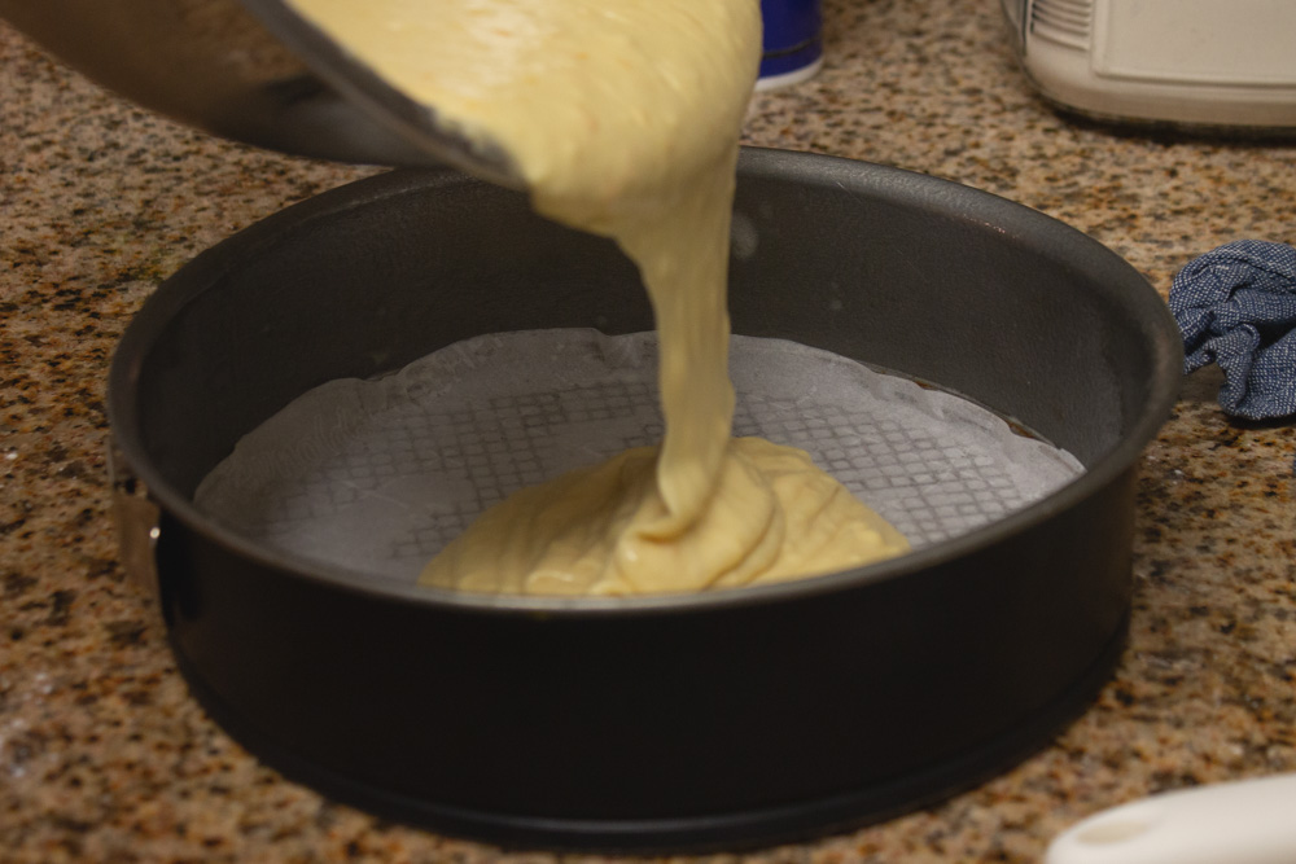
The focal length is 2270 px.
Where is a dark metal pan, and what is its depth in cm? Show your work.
Location: (653, 663)
Edges: (132, 547), (1128, 500)
Apparent span = √((1128 − 132)² + (547 − 500)²) = 997 px
Physical span ≈ 23.1 cm
Depth = focal length × physical span / apparent span = 2270 × 23.1 / 997 = 52.6 cm
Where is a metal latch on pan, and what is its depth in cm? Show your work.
Location: (134, 521)
Edges: (110, 435), (150, 596)
Apparent span = √((150 − 110)² + (596 − 435)²) = 166 px
Physical span ≈ 4.0 cm
Depth = focal length × physical span / apparent span = 2270 × 4.0 / 166 = 54.7 cm
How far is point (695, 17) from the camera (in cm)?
55.8
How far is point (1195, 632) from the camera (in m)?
0.576
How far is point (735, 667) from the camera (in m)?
0.492
